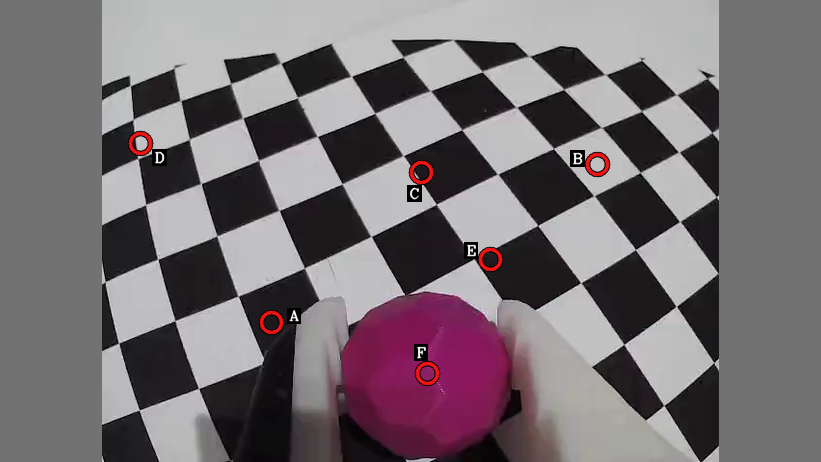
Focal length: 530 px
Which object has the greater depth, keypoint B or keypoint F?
It's keypoint B.
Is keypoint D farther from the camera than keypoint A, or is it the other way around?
The more distant is keypoint D.
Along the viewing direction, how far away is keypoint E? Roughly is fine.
It's 14 cm away.
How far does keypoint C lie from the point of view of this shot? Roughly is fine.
It's about 15 cm away.
